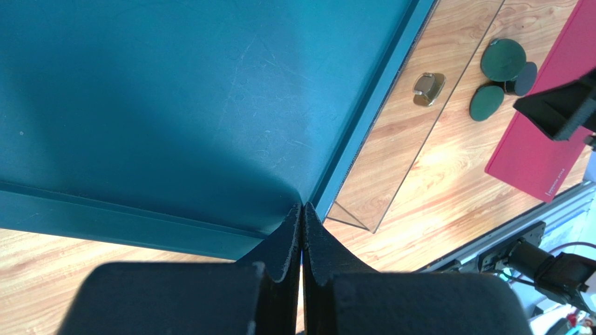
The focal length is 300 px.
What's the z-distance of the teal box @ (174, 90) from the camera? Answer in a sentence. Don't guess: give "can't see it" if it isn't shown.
The distance between the camera and the teal box @ (174, 90) comes out to 4.0 inches.
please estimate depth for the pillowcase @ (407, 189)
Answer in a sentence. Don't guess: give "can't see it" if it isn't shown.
can't see it
